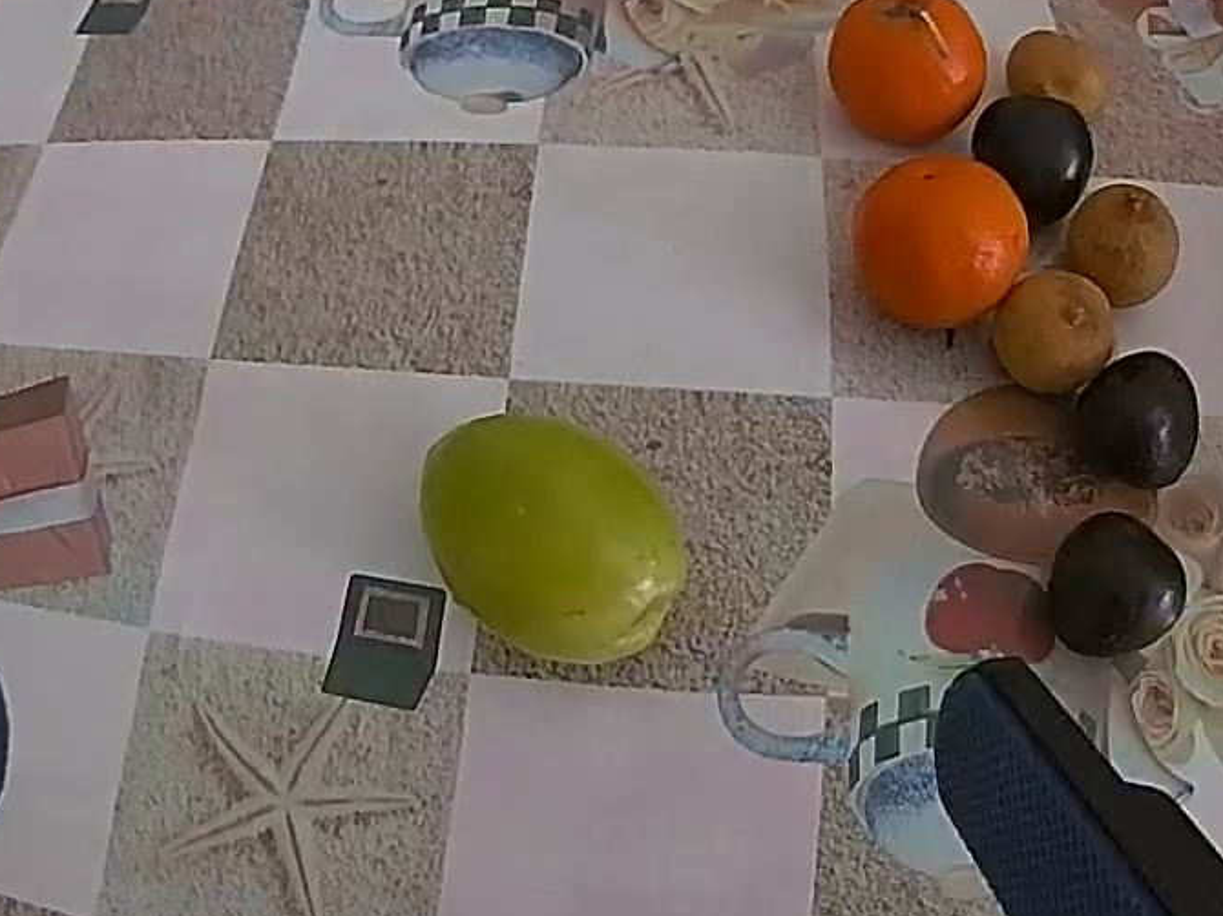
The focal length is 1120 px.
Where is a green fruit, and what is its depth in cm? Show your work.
Pixel: (548, 530)
Edge pixels: (427, 454), (667, 614)
Apparent size = √((667 − 427)² + (614 − 454)²) = 288 px
Actual size ≈ 4.9 cm
Distance from the camera = focal length × actual size / apparent size = 1120 × 4.9 / 288 = 19.1 cm
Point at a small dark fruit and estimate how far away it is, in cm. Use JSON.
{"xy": [1136, 424], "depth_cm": 18.3}
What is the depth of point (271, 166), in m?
0.27
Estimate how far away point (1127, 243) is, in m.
0.20
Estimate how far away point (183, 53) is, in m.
0.29
